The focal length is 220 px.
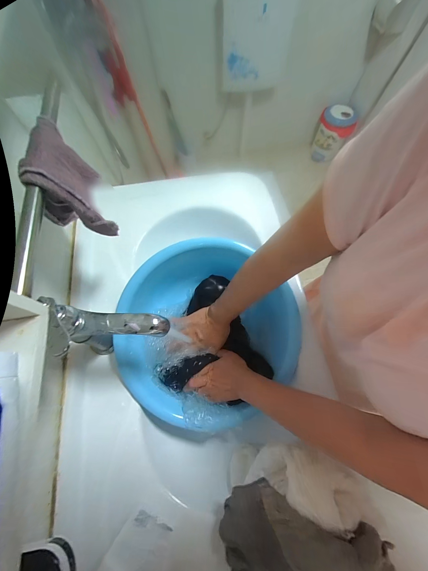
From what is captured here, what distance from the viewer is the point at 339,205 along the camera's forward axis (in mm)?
230

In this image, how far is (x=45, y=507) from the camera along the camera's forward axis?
316 mm

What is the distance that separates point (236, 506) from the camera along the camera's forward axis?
12.14 inches

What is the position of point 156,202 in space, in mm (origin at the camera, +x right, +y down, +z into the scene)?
(-154, -222, 588)

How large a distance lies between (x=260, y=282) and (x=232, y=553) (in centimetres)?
38.1

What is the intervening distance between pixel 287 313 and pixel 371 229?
12.40 inches

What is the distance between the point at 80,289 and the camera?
1.490 ft

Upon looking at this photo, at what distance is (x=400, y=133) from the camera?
0.553 feet

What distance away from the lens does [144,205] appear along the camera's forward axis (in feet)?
1.91

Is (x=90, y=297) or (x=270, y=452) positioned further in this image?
(x=90, y=297)

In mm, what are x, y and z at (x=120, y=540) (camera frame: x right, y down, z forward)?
(-116, 315, 271)

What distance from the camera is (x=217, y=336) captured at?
0.47 metres

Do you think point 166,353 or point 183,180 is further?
point 183,180

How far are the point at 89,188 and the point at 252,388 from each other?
40.9cm

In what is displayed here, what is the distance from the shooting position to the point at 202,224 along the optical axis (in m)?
0.65

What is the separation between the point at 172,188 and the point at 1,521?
1.962 feet

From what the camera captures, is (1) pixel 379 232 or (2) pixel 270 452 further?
(2) pixel 270 452

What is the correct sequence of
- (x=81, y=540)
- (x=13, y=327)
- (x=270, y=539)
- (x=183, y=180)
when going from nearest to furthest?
(x=13, y=327), (x=270, y=539), (x=81, y=540), (x=183, y=180)

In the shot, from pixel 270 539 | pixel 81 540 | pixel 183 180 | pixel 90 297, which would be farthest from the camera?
pixel 183 180

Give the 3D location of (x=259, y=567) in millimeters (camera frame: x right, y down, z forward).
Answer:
(59, 364, 284)

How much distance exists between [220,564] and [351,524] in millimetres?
200

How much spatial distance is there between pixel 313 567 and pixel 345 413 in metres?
0.18

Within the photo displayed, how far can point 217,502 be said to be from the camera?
36.0 centimetres
